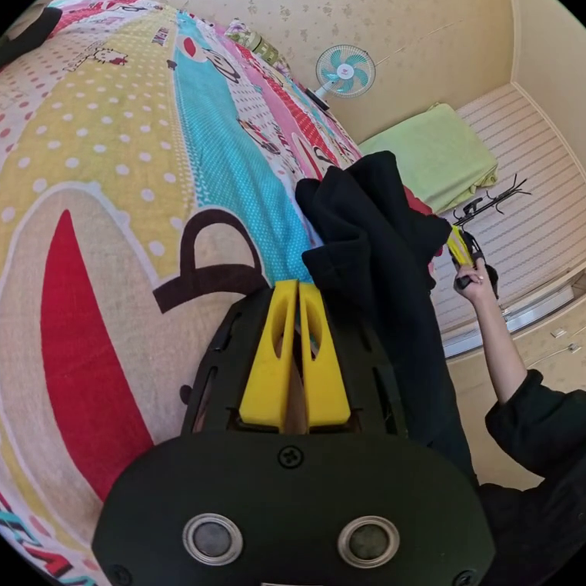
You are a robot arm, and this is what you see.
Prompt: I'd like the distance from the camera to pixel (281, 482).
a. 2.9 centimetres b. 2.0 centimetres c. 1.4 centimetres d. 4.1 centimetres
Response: d. 4.1 centimetres

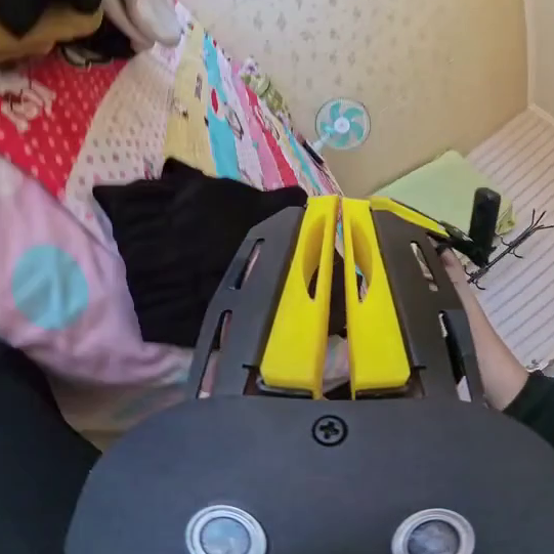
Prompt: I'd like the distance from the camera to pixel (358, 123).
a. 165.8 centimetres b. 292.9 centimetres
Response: a. 165.8 centimetres

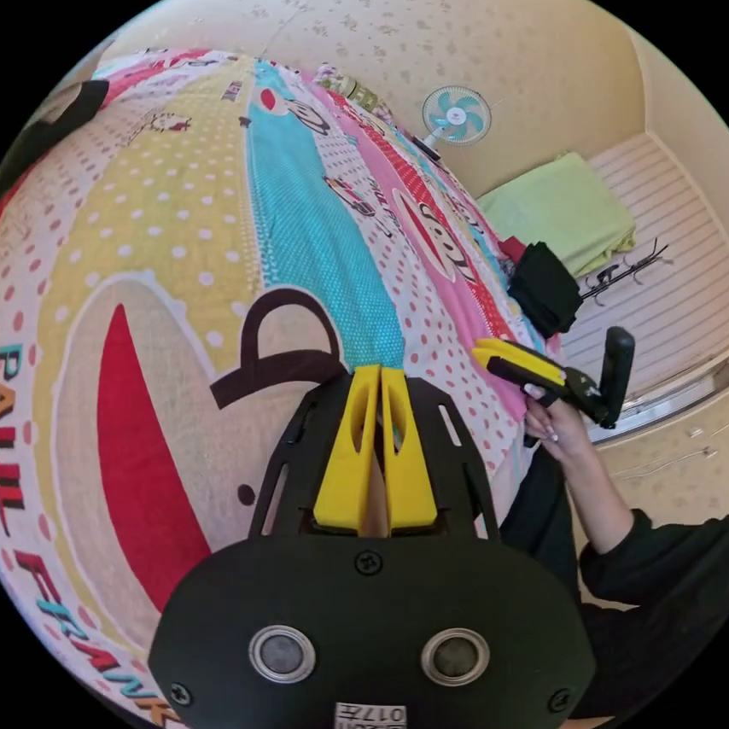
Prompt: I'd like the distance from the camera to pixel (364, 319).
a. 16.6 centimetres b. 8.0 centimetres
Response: a. 16.6 centimetres

